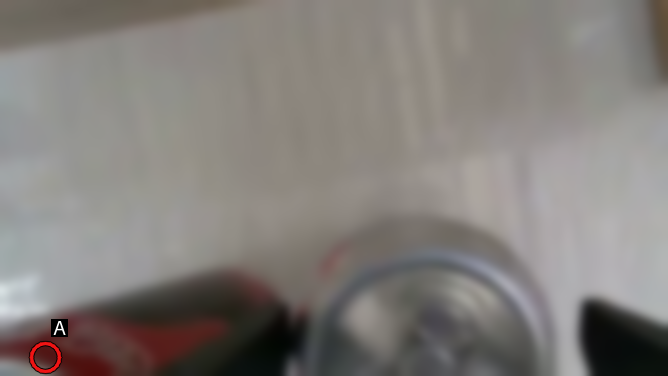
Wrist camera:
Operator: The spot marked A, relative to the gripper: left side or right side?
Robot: left
